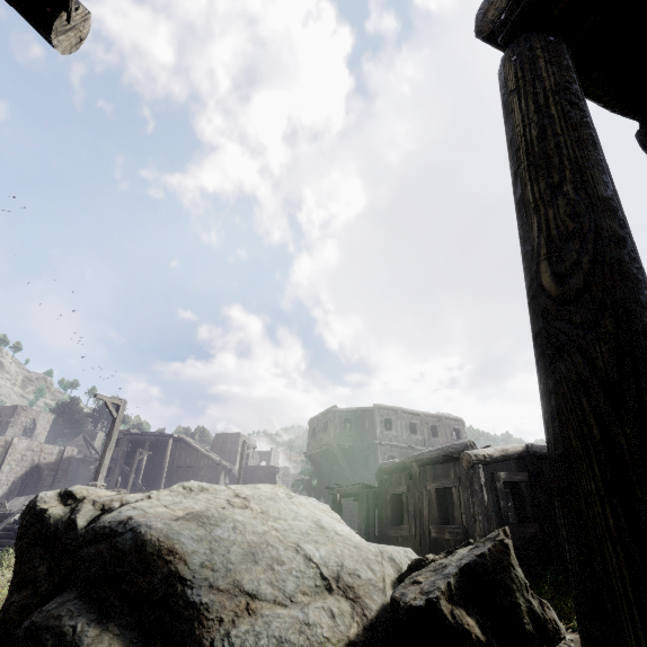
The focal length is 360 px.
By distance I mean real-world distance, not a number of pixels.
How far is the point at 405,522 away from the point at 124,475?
1428 inches

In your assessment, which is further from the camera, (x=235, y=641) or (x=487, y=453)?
(x=487, y=453)

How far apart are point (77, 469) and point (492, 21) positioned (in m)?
62.8

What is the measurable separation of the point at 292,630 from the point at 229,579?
0.99 meters

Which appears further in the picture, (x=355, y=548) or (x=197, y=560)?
(x=355, y=548)

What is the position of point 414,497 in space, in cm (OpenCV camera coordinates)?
(283, 541, 1130)

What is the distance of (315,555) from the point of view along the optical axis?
18.9 ft

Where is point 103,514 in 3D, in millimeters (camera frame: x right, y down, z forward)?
(-3110, 2701, 5189)

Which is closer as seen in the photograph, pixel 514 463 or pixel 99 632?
pixel 99 632

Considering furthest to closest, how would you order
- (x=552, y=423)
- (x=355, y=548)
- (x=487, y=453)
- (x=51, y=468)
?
(x=51, y=468) > (x=487, y=453) > (x=355, y=548) > (x=552, y=423)

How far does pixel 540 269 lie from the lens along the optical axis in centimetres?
156

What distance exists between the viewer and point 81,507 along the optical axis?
5353mm

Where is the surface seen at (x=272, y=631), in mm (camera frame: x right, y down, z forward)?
(-612, 3696, 4411)

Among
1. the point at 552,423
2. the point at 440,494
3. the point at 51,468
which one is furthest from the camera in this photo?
the point at 51,468

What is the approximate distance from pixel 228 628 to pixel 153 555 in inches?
48.2

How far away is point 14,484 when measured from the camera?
33.8 m

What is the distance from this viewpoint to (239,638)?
419cm

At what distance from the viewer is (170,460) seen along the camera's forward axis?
3924 centimetres

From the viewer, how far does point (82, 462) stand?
5042cm

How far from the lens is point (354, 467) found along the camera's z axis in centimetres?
2763

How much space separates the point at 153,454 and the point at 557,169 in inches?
1768

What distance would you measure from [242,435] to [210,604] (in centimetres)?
5309

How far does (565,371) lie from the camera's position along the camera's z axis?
52.2 inches
